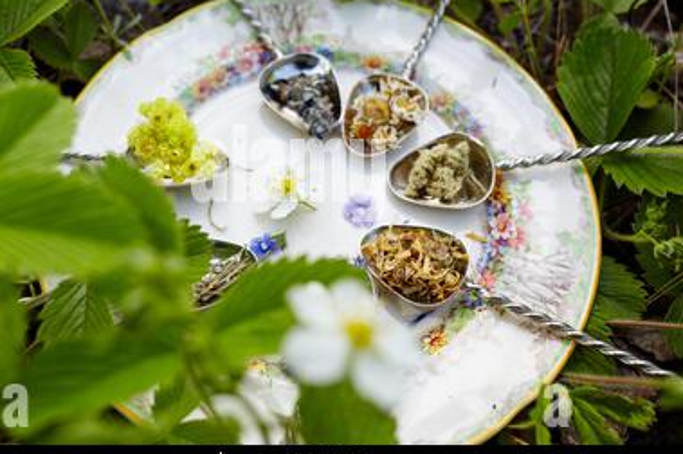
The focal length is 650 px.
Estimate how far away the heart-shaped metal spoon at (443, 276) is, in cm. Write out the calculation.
Opposite edges: (362, 239), (674, 376)
Physical size across the view ≈ 14.8 cm
Size in the image = √((674 − 362)² + (376 − 239)²) = 341 px
Depth = focal length × physical size / size in the image = 650 × 14.8 / 341 = 28.2 cm
